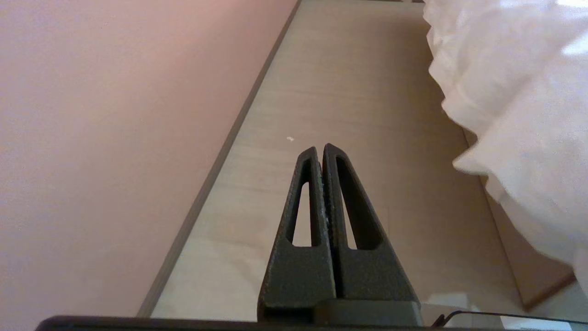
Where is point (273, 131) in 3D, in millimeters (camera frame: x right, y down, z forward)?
(-84, -149, 1171)

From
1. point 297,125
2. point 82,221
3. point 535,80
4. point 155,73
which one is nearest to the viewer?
point 535,80

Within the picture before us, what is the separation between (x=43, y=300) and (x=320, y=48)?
5.040ft

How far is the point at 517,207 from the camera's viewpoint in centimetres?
51.2

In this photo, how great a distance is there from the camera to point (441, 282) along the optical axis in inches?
30.15

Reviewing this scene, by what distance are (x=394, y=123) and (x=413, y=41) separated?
0.749m

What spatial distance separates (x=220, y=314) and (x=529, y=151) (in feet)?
2.301

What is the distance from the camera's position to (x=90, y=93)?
48.4 cm

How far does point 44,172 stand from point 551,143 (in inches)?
25.97

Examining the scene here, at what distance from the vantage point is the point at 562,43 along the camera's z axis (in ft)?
1.198

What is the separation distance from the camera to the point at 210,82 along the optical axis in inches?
35.48

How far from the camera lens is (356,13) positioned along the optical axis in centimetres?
190.9

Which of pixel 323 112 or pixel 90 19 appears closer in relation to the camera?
pixel 90 19

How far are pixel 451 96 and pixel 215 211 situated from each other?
0.709m

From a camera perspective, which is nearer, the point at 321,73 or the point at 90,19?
the point at 90,19

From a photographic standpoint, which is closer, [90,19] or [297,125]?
[90,19]

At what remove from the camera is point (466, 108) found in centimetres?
52.1

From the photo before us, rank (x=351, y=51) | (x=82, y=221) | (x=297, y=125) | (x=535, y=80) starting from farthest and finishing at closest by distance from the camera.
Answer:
(x=351, y=51) → (x=297, y=125) → (x=82, y=221) → (x=535, y=80)

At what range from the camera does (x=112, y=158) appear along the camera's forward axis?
0.547 meters

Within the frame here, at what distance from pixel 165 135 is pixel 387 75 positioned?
1113mm

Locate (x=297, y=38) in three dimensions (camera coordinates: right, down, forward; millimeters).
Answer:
(19, -741, 1687)

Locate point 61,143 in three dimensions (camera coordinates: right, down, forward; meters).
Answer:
(-0.348, -0.039, 0.442)

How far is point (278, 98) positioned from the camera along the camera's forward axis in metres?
1.313
